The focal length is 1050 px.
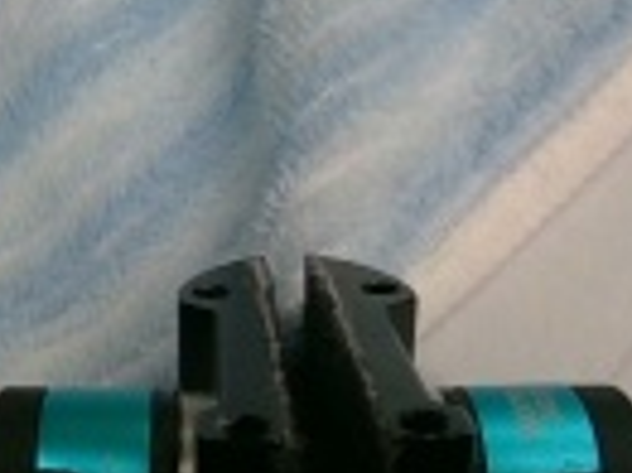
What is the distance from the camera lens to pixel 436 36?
0.467ft

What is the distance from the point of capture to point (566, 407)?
0.266 feet

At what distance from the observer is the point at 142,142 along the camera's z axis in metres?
0.13

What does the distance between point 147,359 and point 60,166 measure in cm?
3.6

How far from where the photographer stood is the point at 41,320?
11.1cm

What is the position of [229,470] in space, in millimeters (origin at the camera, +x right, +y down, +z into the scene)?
(-6, 17, 74)

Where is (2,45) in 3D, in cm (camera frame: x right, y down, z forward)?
(-4.1, -2.5, 13.5)

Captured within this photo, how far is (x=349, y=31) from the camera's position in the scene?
0.455 feet

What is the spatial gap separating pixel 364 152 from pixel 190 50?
0.096 ft

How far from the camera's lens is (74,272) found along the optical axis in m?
0.12

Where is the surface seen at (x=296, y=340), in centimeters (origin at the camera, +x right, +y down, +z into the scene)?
(-0.2, 1.0, 10.0)

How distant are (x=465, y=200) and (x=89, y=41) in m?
0.05

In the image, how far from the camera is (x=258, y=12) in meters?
0.14

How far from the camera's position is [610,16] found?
14.9 centimetres

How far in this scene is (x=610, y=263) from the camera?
5.07 inches
